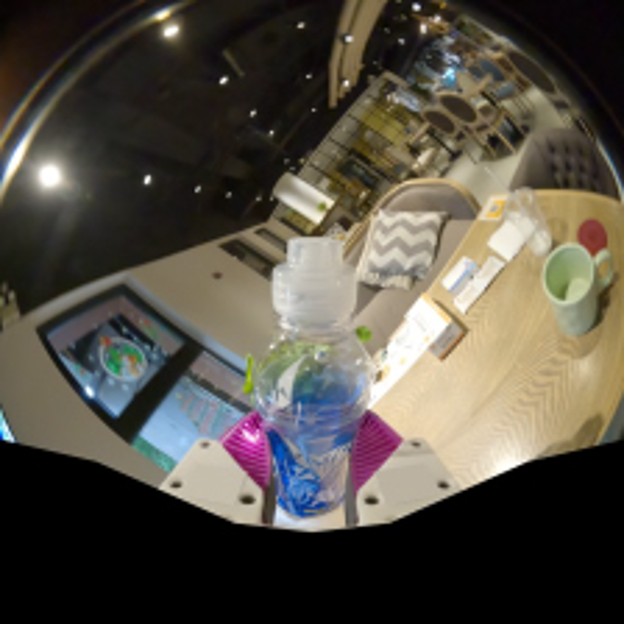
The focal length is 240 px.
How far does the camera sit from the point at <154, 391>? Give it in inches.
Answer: 50.7 inches.
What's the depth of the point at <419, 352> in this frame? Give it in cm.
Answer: 51.2 centimeters.
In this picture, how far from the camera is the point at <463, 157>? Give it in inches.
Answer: 103.9 inches.
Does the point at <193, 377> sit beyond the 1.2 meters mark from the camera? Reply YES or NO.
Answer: YES.
